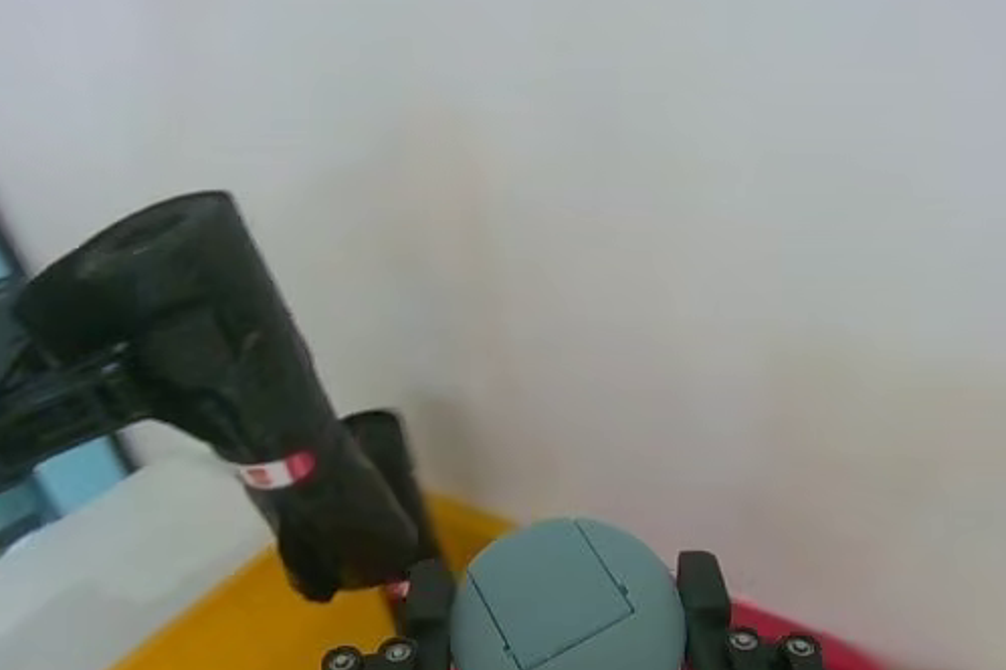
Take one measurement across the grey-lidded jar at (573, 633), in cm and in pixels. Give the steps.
Real size ≈ 4.5 cm
Edges: (450, 639), (685, 628)
Size in pixels = √((685 − 450)² + (639 − 628)²) = 235 px
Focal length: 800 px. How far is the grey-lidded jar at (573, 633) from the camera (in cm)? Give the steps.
Distance = focal length × real size ÷ size in pixels = 800 × 4.5 ÷ 235 = 15.3 cm
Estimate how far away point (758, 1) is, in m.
0.242
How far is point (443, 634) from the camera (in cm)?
15.3
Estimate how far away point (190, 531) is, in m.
0.651
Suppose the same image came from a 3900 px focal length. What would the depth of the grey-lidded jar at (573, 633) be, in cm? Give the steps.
Distance = focal length × real size ÷ size in pixels = 3900 × 4.5 ÷ 235 = 74.7 cm
